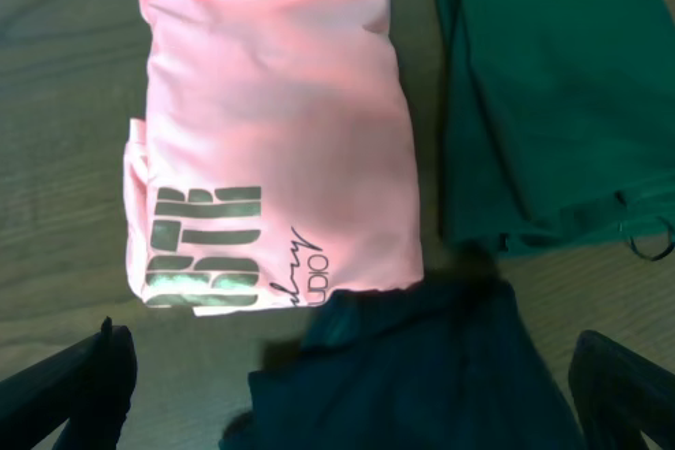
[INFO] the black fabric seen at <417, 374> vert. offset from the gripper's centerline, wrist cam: Down: 11 centimetres
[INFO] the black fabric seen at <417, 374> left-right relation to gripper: Right
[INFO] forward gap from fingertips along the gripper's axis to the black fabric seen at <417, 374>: 11 centimetres
